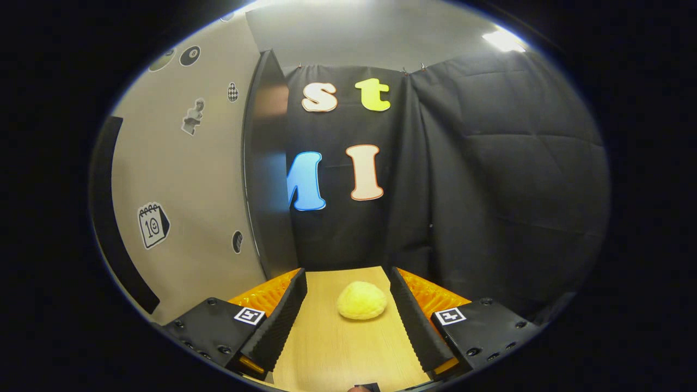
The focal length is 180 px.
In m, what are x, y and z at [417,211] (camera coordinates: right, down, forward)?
(0.344, 0.065, 0.843)

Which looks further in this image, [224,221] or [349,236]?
[349,236]

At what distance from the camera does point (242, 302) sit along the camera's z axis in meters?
0.08

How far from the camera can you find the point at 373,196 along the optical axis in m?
0.85

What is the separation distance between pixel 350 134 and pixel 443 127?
478 millimetres

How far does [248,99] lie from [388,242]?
91.4 cm

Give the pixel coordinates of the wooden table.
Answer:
[337, 348]

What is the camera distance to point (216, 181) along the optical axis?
0.21 metres

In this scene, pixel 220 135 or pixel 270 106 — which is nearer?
pixel 220 135

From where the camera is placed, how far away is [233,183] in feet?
0.87

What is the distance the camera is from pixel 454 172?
0.70 m

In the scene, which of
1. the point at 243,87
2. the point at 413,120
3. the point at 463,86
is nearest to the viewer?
the point at 243,87

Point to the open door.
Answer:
(185, 179)

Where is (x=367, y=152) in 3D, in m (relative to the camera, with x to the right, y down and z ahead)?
(0.090, -0.272, 0.838)

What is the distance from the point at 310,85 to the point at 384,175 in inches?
28.95

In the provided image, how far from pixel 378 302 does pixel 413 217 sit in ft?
1.72

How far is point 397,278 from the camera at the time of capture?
126mm

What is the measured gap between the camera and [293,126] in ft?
2.54

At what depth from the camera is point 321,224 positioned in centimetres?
82.9
